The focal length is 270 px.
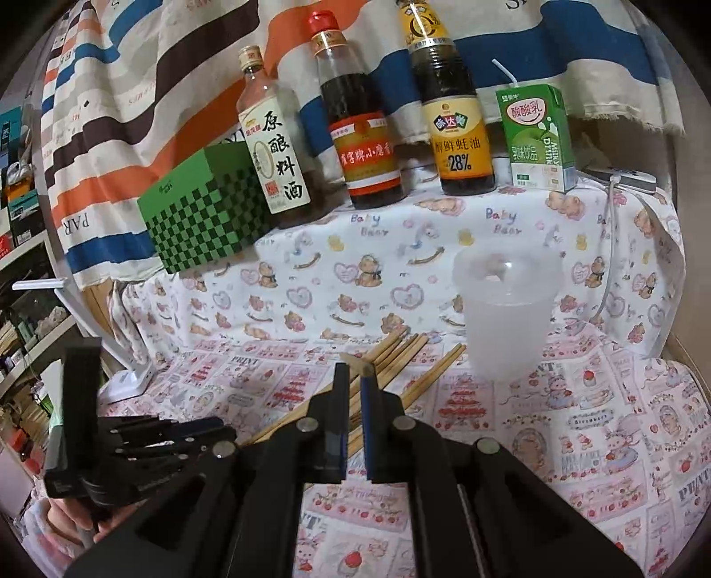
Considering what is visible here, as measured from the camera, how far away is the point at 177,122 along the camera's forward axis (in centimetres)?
27.8

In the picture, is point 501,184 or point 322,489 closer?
point 322,489

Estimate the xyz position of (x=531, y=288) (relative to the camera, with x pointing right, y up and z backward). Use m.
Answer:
(0.123, 0.008, -0.159)

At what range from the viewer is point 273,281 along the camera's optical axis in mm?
329

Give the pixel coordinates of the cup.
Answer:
(507, 311)

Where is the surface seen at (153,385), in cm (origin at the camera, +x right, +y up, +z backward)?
(-33.6, -14.3, -34.9)

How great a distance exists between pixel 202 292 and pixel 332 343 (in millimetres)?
221

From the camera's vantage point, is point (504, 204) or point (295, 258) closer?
point (504, 204)

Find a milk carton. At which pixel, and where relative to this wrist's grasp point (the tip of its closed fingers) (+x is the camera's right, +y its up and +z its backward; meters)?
(538, 138), offset (0.173, 0.189, -0.049)

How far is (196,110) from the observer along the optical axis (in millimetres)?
282

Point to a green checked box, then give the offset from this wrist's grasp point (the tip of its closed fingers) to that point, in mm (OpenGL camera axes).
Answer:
(200, 218), offset (-185, 134, -148)

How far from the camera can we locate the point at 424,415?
207mm

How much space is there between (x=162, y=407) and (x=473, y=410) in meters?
0.382

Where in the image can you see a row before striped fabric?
(133, 66)

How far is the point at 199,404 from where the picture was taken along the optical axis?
284mm

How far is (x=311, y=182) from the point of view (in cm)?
29.5

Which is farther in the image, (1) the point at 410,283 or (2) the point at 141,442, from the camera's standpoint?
(1) the point at 410,283

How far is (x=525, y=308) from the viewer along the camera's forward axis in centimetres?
16.1

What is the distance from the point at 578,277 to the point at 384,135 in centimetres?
25.6

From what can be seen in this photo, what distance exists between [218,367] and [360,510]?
0.954ft

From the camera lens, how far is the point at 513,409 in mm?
181
